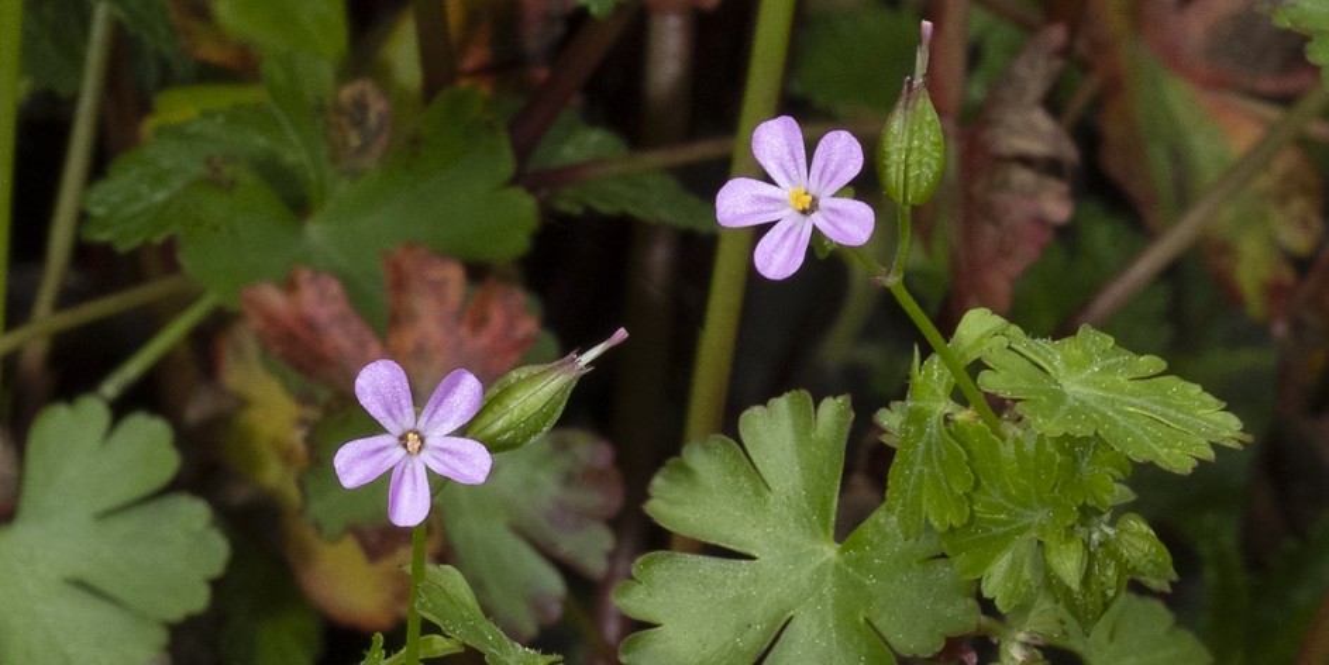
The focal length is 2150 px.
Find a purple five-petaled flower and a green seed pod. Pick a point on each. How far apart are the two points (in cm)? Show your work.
Purple five-petaled flower: pixel (413, 438), depth ≈ 15.1 cm
Green seed pod: pixel (912, 140), depth ≈ 15.4 cm
Gap across the image ≈ 4.1 cm
Depth gap = 15.4 - 15.1 = 0.3 cm
Straight-line distance = √(gap across the image² + depth gap²) = √(4.1² + 0.3²) = 4.1 cm
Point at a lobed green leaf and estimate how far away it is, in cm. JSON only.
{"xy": [1111, 398], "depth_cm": 16.1}
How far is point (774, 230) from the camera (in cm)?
15.2
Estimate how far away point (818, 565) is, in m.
0.174
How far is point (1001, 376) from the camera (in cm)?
16.1
